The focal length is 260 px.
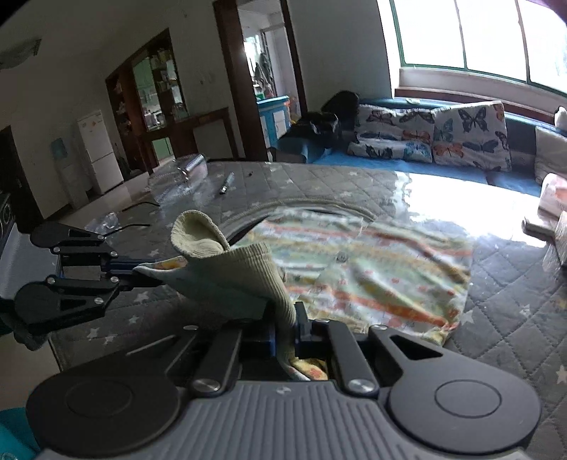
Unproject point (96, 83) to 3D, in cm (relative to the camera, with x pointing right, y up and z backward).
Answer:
(-335.5, 289.0, -312.6)

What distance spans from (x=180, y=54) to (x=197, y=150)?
1317 mm

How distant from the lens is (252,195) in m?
0.562

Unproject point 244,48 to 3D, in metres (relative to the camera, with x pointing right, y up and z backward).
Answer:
(-0.424, 2.121, -2.231)

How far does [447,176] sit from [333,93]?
120.7 centimetres

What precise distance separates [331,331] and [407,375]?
35mm

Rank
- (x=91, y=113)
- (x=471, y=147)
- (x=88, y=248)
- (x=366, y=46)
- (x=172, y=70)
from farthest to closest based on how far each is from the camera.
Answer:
(x=91, y=113) > (x=172, y=70) > (x=366, y=46) > (x=471, y=147) > (x=88, y=248)

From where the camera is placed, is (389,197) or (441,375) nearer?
(441,375)

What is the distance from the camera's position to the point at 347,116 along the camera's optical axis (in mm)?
1740

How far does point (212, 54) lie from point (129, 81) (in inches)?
87.03

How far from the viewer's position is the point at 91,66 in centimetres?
290.2

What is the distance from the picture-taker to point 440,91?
161.0 cm

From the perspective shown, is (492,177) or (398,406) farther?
(492,177)

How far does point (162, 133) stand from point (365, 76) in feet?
7.293

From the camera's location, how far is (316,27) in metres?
1.612

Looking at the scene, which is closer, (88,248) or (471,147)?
(88,248)

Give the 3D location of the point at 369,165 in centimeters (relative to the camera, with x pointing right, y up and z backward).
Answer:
(51.8, 47.7, -147.6)

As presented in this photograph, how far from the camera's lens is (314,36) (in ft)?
5.501

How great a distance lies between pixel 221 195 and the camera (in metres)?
0.598

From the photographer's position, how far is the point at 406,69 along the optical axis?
1.903 meters

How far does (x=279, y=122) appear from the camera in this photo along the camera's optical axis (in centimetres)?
346.8

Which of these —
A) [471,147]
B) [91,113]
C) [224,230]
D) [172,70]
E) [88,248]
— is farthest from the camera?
[91,113]

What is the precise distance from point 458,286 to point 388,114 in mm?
1754
